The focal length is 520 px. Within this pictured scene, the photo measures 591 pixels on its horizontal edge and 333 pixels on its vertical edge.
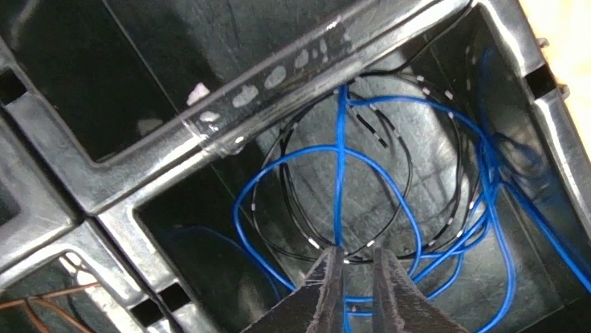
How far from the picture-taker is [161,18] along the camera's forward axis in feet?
0.655

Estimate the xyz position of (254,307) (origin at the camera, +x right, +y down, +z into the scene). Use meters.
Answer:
(-0.014, 0.049, 0.182)

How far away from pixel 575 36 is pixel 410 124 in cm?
7.4

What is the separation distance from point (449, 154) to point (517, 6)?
0.300 feet

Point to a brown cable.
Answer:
[47,327]

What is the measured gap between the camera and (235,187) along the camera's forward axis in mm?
215

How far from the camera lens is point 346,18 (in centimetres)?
12.1

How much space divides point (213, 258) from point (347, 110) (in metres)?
0.077

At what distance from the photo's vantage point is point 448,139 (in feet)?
0.677

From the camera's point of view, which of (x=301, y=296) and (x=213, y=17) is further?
(x=213, y=17)

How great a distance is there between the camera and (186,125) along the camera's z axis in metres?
0.128

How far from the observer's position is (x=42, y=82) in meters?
0.134

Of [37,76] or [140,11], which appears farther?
[140,11]

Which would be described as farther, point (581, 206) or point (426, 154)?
point (426, 154)

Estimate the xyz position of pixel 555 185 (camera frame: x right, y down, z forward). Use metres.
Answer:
(0.074, 0.005, 0.141)

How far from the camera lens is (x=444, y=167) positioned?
0.686 feet

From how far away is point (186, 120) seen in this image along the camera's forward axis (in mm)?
128

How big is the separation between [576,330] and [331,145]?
0.132 metres
